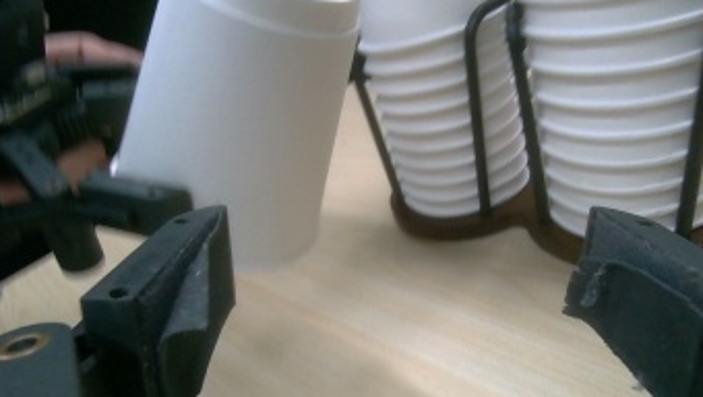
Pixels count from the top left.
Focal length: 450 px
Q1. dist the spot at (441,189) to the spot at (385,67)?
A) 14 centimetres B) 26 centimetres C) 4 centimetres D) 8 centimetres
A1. D) 8 centimetres

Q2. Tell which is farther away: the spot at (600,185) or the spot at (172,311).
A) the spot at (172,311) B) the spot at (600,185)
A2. B) the spot at (600,185)

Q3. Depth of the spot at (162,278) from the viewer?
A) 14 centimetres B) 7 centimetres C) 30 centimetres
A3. B) 7 centimetres

